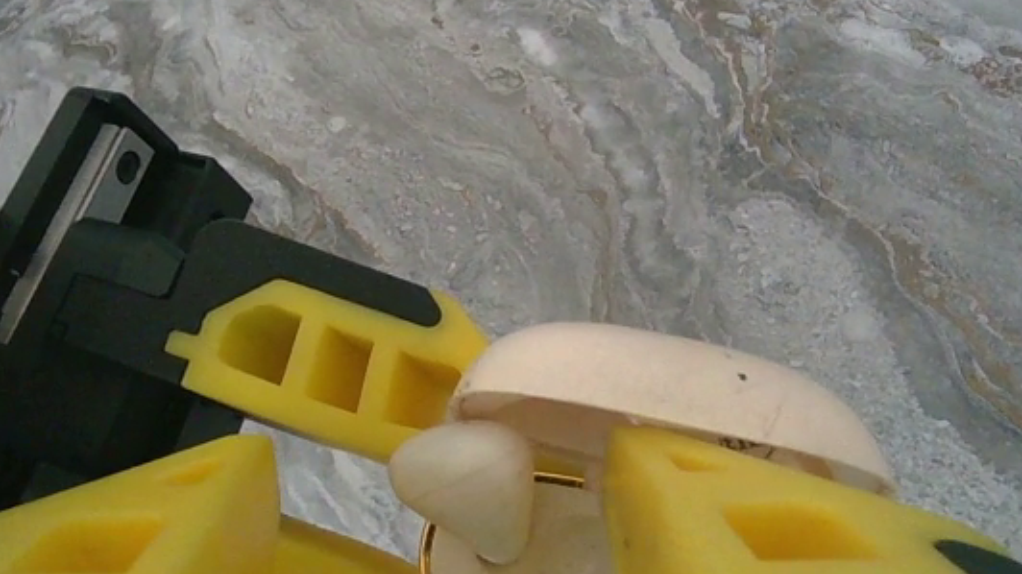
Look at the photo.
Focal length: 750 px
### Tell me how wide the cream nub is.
1.7 centimetres

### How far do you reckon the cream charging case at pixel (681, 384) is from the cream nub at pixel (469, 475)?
2.7 centimetres

